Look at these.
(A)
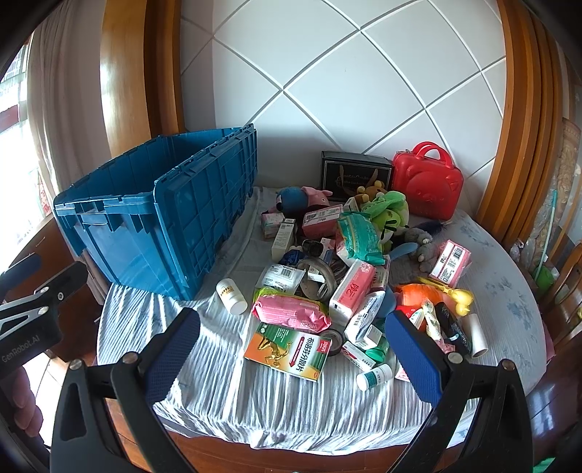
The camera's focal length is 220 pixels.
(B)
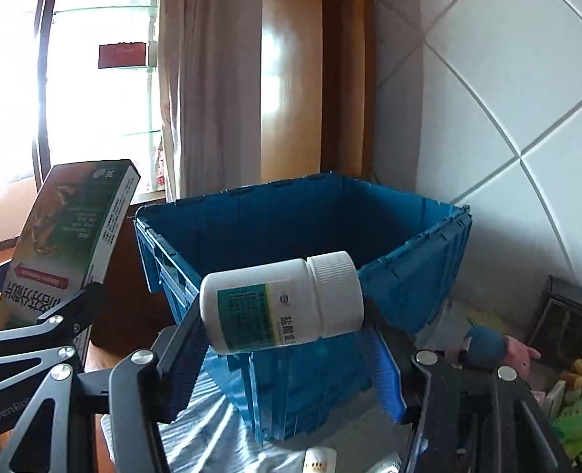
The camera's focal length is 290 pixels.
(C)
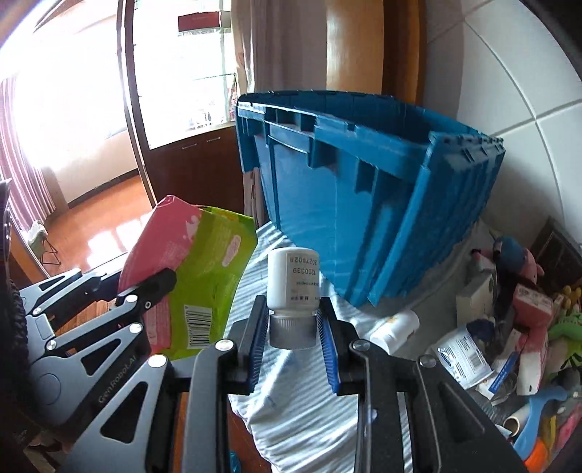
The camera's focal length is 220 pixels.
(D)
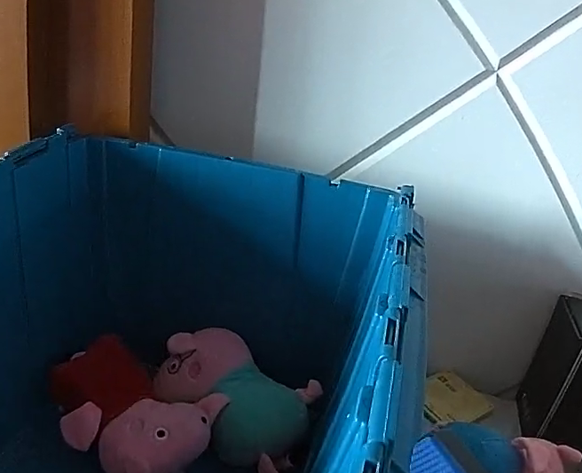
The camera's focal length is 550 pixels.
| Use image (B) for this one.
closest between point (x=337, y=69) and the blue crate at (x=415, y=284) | The blue crate at (x=415, y=284). |
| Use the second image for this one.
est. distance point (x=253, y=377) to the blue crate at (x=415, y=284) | 10 inches. |
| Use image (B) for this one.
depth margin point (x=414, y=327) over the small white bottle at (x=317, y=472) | 6 inches. |
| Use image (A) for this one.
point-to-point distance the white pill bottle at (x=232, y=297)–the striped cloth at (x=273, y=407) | 9 inches. |
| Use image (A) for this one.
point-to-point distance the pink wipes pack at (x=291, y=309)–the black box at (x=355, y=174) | 24 inches. |
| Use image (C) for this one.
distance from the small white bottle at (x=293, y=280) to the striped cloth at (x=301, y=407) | 9 inches. |
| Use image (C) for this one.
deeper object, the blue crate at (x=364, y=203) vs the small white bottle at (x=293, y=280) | The blue crate. |
